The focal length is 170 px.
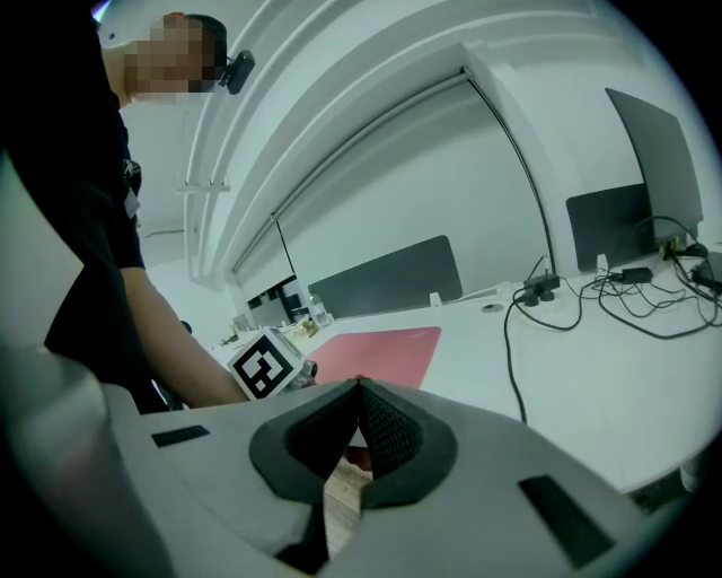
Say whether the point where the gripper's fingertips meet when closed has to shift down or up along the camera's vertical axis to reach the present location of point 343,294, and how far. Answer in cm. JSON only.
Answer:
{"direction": "up", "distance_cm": 4.1}

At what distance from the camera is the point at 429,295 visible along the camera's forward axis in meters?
0.63

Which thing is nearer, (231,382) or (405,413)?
(405,413)

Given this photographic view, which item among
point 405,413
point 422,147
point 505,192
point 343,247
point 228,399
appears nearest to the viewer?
point 405,413

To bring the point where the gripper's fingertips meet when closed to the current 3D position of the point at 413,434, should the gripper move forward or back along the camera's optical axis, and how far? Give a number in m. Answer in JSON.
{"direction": "back", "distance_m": 0.049}

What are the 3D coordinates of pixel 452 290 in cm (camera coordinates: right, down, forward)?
(33.5, -0.4, 57.9)

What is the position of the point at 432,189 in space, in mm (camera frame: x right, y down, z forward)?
(353, -507, 732)

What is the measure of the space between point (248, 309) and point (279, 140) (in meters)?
2.56

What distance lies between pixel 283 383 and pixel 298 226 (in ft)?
4.66

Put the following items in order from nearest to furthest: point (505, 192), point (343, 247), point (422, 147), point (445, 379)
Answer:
1. point (445, 379)
2. point (505, 192)
3. point (422, 147)
4. point (343, 247)

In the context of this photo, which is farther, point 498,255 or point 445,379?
point 498,255

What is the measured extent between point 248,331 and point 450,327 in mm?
2358

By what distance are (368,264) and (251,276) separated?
2.14 meters

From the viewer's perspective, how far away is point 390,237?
3.068ft

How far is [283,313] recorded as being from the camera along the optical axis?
130.3 cm

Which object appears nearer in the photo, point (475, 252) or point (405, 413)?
point (405, 413)

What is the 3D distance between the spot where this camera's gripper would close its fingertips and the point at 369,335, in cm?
50.6

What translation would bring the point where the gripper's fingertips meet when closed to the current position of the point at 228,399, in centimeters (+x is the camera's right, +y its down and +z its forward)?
(-14.0, 6.6, 3.6)

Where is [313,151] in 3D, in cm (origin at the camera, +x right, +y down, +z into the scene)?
(-30.6, -89.3, 88.9)

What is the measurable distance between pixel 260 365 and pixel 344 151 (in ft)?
4.04

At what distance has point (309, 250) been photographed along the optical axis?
1.34 metres

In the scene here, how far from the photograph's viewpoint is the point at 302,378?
18.7 cm

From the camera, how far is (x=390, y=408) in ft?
0.24

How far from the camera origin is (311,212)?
120.6cm

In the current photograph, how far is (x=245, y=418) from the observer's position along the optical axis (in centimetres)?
5.6

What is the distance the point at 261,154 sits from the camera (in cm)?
91.1

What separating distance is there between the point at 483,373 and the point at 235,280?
10.906 feet
